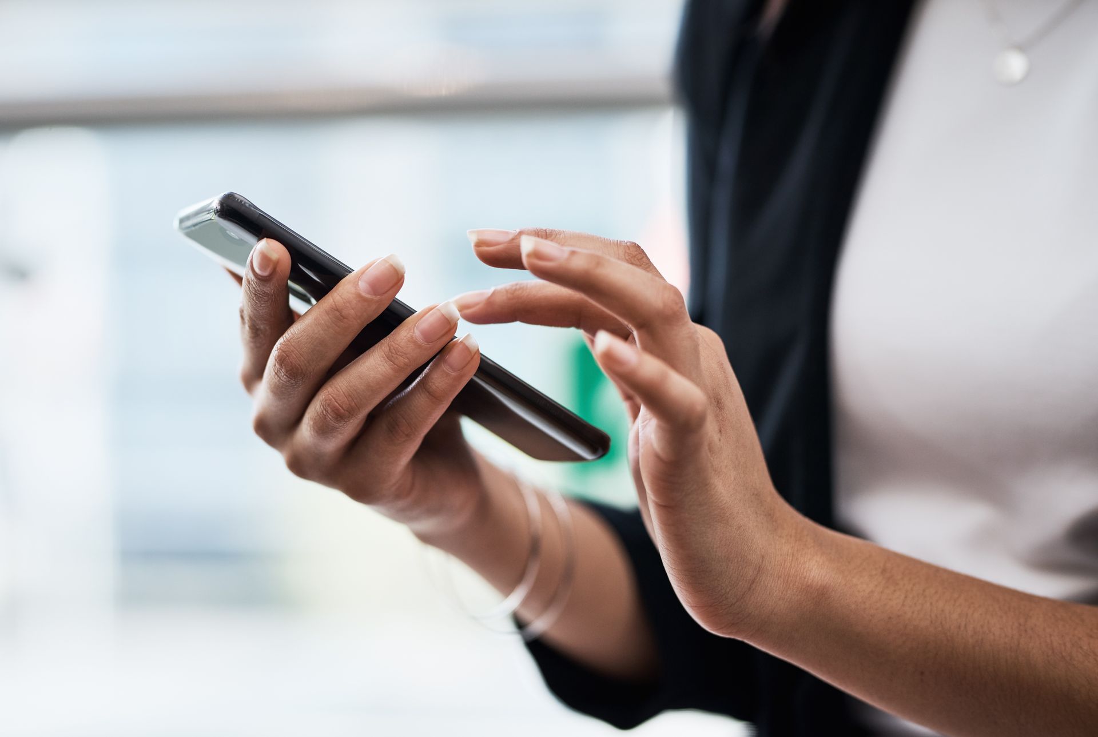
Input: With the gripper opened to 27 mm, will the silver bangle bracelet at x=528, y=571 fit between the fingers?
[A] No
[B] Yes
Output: [A]
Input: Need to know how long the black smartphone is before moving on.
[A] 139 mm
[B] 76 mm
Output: [A]
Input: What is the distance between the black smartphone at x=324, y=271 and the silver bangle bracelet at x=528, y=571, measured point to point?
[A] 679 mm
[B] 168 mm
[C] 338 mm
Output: [B]
